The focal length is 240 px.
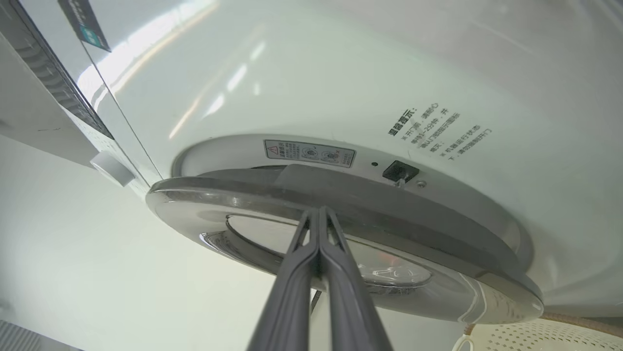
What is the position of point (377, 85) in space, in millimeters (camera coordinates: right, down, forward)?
(28, -37, 99)

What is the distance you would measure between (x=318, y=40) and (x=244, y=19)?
31 millimetres

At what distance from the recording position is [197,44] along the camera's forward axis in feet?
0.357

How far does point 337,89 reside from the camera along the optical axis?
10.7 cm

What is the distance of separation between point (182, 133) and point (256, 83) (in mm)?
92

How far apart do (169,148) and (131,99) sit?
50 mm

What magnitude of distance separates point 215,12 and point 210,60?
25 mm

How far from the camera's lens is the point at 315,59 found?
9.8cm

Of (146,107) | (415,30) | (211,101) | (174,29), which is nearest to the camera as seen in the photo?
(415,30)

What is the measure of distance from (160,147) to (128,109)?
4.1cm

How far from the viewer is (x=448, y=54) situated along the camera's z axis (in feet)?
0.267

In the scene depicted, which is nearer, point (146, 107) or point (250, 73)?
point (250, 73)

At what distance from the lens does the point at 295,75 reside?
108 millimetres

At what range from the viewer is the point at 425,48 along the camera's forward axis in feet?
0.271

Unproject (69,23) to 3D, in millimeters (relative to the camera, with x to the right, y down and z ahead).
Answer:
(-134, -85, 124)

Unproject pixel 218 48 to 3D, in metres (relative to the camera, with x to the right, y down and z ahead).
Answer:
(-0.042, -0.058, 0.108)

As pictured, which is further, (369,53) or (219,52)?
(219,52)

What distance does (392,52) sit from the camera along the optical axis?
87 mm

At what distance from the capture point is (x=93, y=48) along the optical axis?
0.134m

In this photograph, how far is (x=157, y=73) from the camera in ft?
0.441

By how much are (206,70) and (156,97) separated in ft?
0.189

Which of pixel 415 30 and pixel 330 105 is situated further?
pixel 330 105

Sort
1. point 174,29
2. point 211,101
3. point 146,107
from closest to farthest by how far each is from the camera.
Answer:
point 174,29 → point 211,101 → point 146,107
